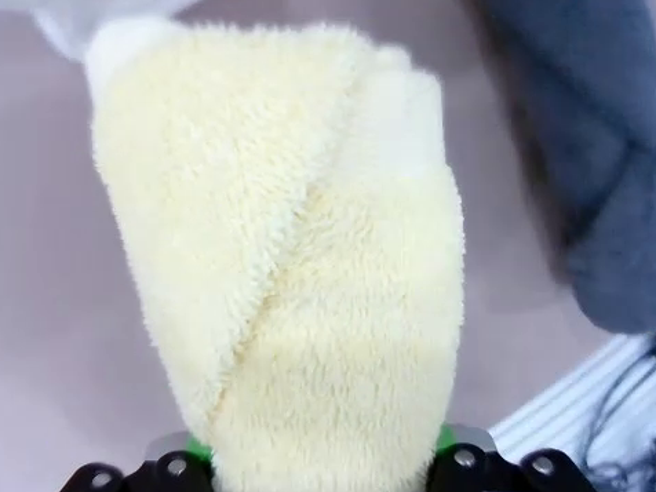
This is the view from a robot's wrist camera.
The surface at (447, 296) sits 10.6 cm from the camera.
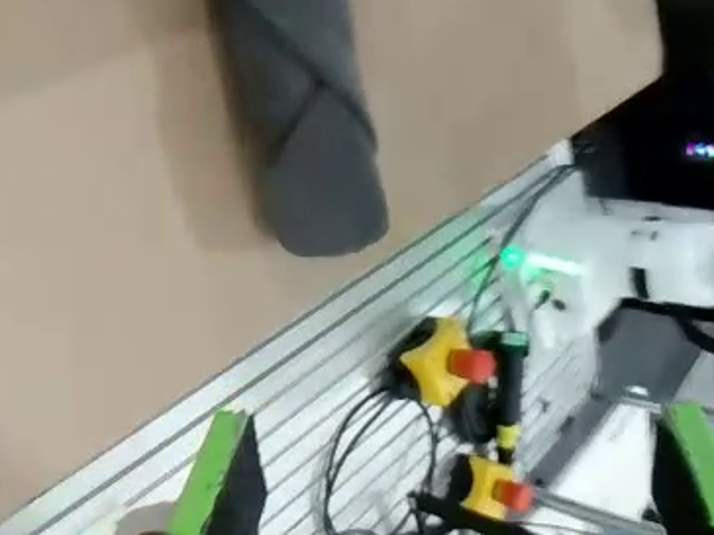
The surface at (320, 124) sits 41.9 cm from the camera.
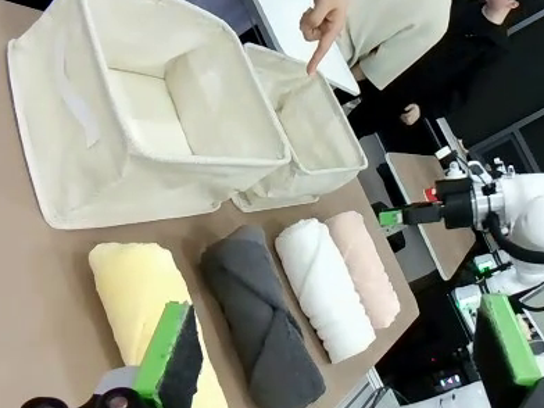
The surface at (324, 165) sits 92.2 cm from the camera.
